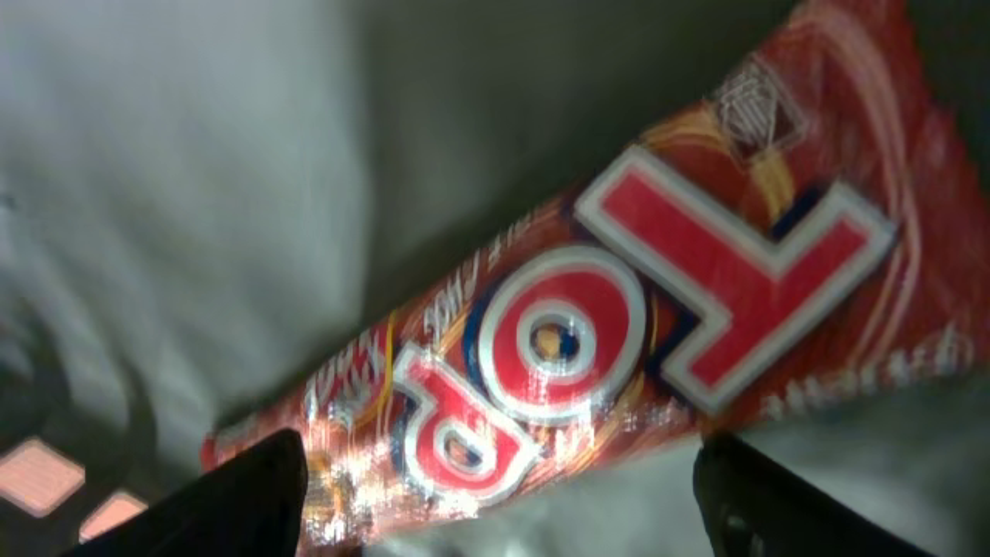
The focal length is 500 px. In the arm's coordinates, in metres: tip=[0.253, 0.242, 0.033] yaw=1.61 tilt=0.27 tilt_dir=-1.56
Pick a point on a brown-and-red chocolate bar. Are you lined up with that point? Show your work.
Brown-and-red chocolate bar: pixel (744, 287)
Spot straight below the gripper: (493, 457)
Gap right in the picture ~ 0.036 m
Gap up in the picture ~ 0.042 m
Picture right, in the arm's axes = (cos(yaw), sin(yaw)) = (cos(1.61), sin(1.61)) = (-0.039, 0.999)
Picture up, in the arm's axes = (-sin(yaw), cos(yaw)) = (-0.999, -0.039)
Move = gap right * picture right + gap up * picture up = 0.036 * (-0.039, 0.999) + 0.042 * (-0.999, -0.039) = (-0.043, 0.034) m
New position = tip + move = (0.253, 0.242) + (-0.043, 0.034) = (0.210, 0.276) m
Distance to move = sqrt((-0.043)**2 + 0.034**2) = 0.055 m
Lined up (within 0.02 m)? 0.055 >= 0.02, so no
